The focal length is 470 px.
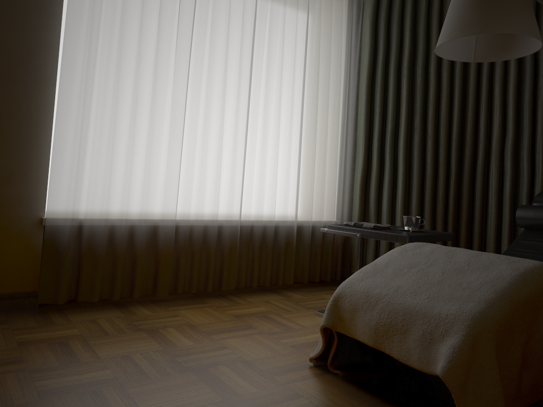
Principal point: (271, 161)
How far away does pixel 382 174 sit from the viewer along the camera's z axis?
3586 millimetres

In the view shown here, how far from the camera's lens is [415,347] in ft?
4.87

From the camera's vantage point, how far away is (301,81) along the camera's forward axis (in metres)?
3.35

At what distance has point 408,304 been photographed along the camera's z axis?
5.19 feet

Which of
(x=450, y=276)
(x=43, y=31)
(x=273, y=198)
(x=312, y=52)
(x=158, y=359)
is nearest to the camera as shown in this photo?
(x=450, y=276)

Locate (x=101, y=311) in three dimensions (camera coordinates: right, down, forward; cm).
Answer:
(-90, 80, 248)

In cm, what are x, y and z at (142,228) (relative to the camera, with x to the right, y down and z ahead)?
(-73, 38, 265)

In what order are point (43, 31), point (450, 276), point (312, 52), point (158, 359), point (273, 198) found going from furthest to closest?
point (312, 52)
point (273, 198)
point (43, 31)
point (158, 359)
point (450, 276)

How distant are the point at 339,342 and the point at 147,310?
1.16m

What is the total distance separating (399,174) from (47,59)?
244cm

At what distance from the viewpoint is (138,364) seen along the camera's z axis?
5.94 feet

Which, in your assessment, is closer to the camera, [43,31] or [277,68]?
[43,31]

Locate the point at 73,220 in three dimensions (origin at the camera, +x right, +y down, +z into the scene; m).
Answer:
(-1.04, 0.31, 2.46)

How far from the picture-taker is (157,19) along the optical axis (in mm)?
2743

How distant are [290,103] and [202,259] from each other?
48.2 inches

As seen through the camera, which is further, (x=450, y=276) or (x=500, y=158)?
(x=500, y=158)

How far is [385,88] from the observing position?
362 centimetres

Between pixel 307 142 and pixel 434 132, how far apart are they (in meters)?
0.95

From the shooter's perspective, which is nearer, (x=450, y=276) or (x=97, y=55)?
(x=450, y=276)

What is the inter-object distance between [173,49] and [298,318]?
5.68 feet

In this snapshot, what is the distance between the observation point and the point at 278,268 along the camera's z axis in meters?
3.23

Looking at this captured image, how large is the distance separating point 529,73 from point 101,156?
2.99m

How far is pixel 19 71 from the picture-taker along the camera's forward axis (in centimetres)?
241
